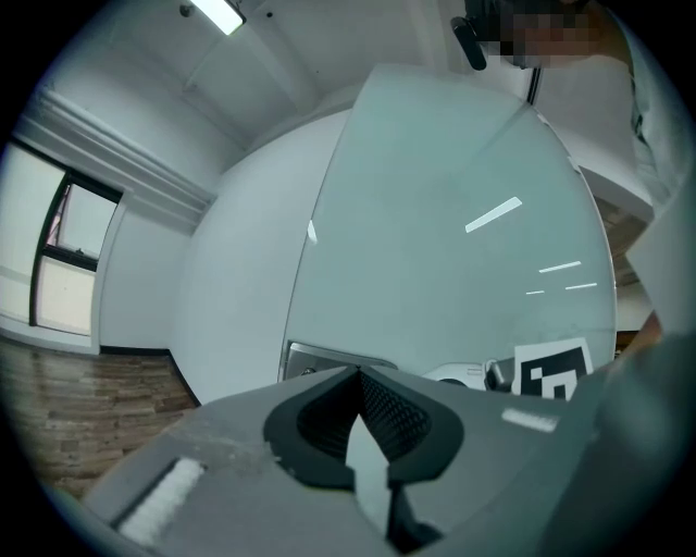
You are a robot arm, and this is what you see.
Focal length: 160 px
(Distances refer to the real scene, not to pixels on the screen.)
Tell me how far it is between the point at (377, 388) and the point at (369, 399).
The distance from the point at (377, 388) to the point at (369, 399) is 15 millimeters.
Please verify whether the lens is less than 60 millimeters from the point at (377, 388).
no
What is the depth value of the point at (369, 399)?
From the viewpoint of this photo, the point at (369, 399) is 87 millimeters away.
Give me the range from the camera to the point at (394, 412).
The camera is separated from the point at (394, 412) by 67 millimeters.
